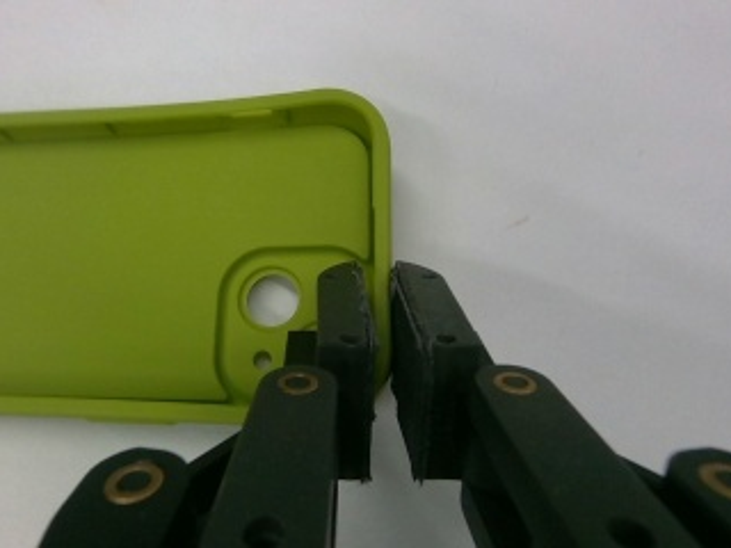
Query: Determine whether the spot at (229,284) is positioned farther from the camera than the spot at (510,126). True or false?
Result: false
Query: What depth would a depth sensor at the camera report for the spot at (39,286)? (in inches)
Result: 3.6
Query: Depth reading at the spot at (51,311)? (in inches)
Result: 3.6
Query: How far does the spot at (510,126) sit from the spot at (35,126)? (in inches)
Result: 4.4
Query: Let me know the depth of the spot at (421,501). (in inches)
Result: 4.3
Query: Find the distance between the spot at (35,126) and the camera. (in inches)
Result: 3.7
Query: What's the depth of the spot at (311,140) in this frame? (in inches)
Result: 3.9
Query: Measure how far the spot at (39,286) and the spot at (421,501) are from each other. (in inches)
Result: 3.6
